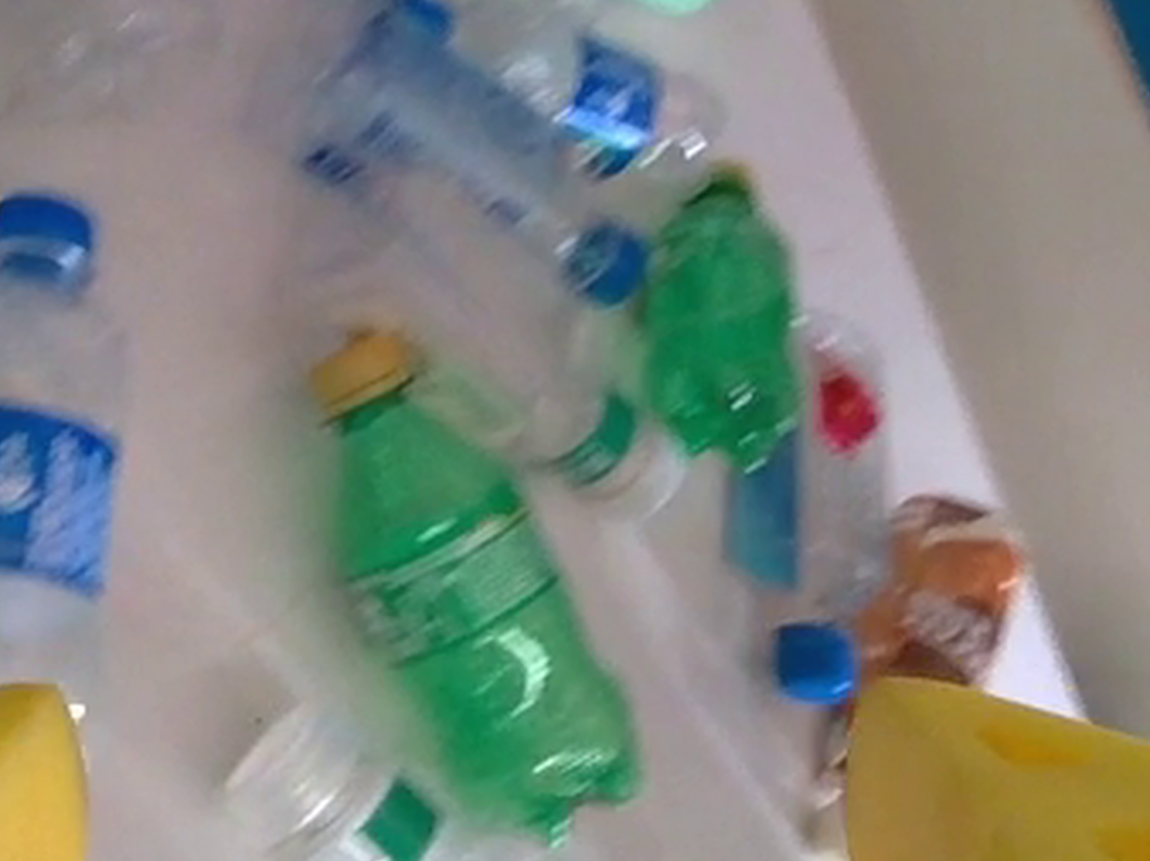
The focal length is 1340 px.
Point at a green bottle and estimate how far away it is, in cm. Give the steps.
Position in the image: (457, 593)
Opposite edges: (325, 362), (580, 800)
Size in the image = sqrt((580 - 325)**2 + (800 - 362)**2) = 507 px
Actual size ~ 15.1 cm
Depth = focal length * actual size / size in the image = 1340 * 15.1 / 507 = 39.9 cm
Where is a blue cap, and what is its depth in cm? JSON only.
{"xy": [42, 236], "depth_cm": 36.5}
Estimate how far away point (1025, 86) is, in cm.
76.7
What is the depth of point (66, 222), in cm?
36.9
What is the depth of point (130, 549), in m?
0.388
